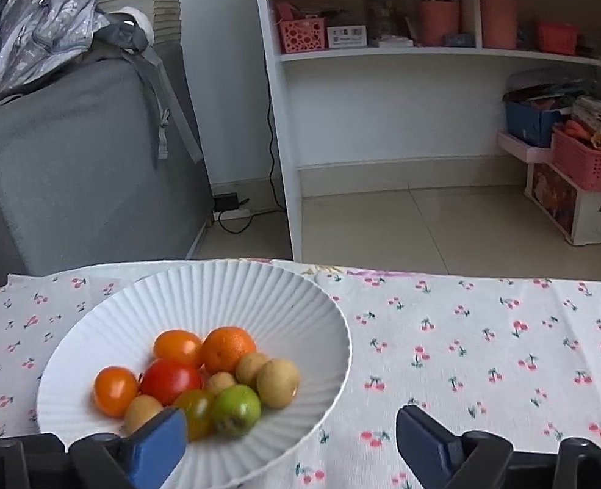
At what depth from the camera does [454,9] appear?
3.215 feet

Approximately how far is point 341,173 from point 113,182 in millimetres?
781

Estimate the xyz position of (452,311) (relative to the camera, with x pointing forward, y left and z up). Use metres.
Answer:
(0.339, -0.119, -0.050)

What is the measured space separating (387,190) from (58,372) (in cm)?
118.0

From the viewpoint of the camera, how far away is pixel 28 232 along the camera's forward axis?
1.500 ft

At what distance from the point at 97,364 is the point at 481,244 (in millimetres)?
960

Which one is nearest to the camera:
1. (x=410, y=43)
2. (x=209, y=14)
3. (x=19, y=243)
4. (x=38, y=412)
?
(x=38, y=412)

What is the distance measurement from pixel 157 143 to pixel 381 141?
0.679m

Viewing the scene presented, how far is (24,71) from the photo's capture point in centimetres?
54.5

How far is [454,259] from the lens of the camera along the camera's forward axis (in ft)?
3.304

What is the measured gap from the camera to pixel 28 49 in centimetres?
54.2

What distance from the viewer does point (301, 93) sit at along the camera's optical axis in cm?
122.2

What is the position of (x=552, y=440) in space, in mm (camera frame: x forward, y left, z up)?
(229, -157, -115)

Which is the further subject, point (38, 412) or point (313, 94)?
point (313, 94)

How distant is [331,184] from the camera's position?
134.2cm

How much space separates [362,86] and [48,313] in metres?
1.040

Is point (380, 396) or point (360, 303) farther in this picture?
point (360, 303)

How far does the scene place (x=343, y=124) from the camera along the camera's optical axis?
4.162 feet

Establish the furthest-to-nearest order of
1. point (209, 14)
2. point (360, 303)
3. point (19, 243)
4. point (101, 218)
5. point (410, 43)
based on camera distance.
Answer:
point (209, 14) > point (410, 43) > point (101, 218) > point (19, 243) > point (360, 303)

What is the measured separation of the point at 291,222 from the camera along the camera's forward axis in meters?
0.957

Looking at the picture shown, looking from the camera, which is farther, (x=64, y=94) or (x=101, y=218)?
(x=101, y=218)

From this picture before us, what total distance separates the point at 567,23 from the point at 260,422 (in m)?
1.189

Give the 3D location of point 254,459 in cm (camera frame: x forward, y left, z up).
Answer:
(20.9, 2.3, -10.7)
